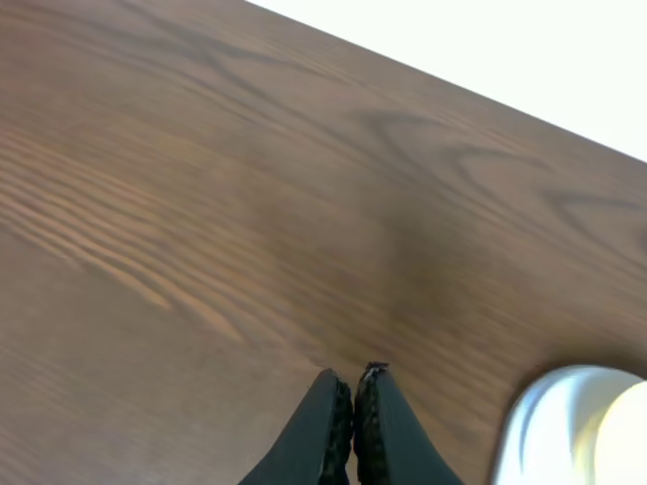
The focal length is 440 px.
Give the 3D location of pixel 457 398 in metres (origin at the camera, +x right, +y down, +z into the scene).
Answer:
(0.101, 0.117, 0.322)

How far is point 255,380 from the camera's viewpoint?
316 mm

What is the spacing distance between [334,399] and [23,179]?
1.292ft

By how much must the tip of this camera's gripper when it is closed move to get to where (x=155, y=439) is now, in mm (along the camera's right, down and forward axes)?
(-115, 96, 198)

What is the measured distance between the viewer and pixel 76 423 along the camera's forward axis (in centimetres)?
29.4

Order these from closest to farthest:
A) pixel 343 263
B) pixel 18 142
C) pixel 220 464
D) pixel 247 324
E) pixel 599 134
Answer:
pixel 220 464, pixel 247 324, pixel 343 263, pixel 18 142, pixel 599 134

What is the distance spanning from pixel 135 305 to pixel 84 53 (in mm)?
277

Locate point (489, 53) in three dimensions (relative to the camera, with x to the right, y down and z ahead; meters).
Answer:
(0.167, -0.190, 0.426)

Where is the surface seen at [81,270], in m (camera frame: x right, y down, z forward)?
(-0.182, 0.021, 0.343)

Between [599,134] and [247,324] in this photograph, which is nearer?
[247,324]

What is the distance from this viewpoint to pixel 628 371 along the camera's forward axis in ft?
1.123

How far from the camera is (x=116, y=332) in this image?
0.324 m

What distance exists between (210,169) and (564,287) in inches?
13.02

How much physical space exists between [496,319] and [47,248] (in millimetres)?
359

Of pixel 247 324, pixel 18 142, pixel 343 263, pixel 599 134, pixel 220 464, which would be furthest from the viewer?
pixel 599 134

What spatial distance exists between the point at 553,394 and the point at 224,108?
0.373 m

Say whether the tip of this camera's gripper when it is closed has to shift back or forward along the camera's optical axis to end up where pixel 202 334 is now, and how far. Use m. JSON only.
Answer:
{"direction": "forward", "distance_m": 0.233}

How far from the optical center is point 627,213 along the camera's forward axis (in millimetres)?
419

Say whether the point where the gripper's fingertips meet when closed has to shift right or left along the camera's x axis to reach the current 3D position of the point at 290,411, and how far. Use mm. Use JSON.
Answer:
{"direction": "left", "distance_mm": 29}

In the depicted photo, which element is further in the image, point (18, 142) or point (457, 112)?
point (457, 112)

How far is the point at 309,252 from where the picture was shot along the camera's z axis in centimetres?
36.7

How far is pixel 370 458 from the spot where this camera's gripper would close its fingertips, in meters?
0.026

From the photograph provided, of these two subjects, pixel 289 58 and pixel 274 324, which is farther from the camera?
pixel 289 58

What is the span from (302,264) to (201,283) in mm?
80

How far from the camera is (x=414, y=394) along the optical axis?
12.62 inches

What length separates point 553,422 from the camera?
0.281 metres

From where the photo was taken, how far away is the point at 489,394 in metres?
0.325
